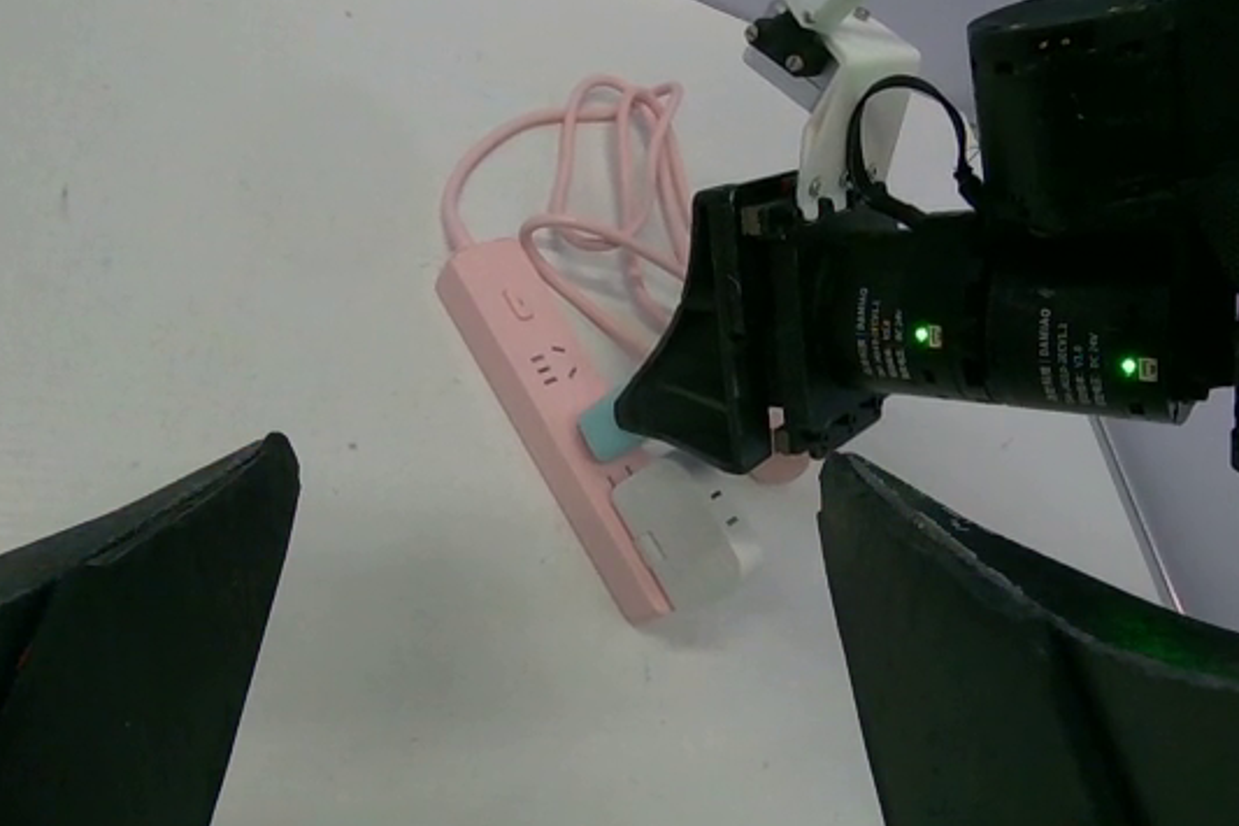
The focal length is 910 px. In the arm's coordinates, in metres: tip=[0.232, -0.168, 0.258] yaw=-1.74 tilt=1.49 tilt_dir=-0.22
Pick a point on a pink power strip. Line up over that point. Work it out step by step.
Pink power strip: pixel (505, 308)
Where the gripper would land: (220, 733)
Gap right in the image ≈ 0.082 m
Gap up in the image ≈ 0.202 m
Image right, in the arm's axes = (cos(yaw), sin(yaw)) = (cos(-1.74), sin(-1.74)) = (-0.168, -0.986)
Image up, in the arm's axes = (-sin(yaw), cos(yaw)) = (0.986, -0.168)
Move = gap right × image right + gap up × image up = 0.082 × (-0.168, -0.986) + 0.202 × (0.986, -0.168) = (0.185, -0.115) m
Goal = tip + move = (0.232, -0.168) + (0.185, -0.115) = (0.417, -0.283) m
Length of the move = √(0.185² + (-0.115)²) = 0.218 m
Lined up before the move (within 0.02 m)? 0.218 ≥ 0.02, so no
